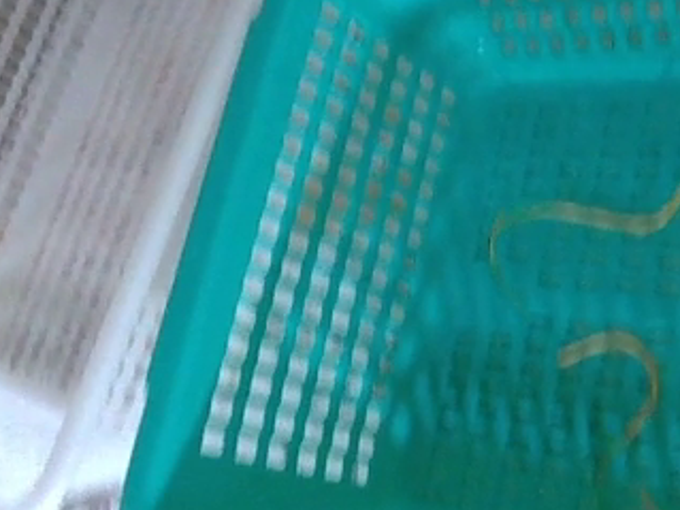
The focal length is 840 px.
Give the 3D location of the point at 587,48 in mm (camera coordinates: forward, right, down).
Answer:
(324, 98, -81)

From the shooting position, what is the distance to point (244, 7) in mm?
310

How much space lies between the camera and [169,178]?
29.9 cm

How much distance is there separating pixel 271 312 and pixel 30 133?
0.935 ft

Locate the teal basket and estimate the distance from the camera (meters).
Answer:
(361, 97), 0.320 meters

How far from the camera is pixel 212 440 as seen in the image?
10.79 inches

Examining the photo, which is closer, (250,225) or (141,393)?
(250,225)

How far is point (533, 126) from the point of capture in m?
0.340

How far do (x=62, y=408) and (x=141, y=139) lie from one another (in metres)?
0.153

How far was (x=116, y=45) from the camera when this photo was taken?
20.66 inches

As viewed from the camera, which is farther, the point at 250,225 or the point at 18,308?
the point at 18,308

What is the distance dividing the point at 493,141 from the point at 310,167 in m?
0.087

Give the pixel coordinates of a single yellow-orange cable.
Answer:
[614,340]

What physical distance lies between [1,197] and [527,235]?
0.324m

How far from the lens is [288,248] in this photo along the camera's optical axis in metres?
0.299

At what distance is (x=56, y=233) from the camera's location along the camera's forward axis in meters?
0.497

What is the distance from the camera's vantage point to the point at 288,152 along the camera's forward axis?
0.299m

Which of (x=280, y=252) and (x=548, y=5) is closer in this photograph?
(x=280, y=252)

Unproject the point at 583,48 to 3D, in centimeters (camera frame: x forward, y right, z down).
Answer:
(32.5, 9.6, -8.2)
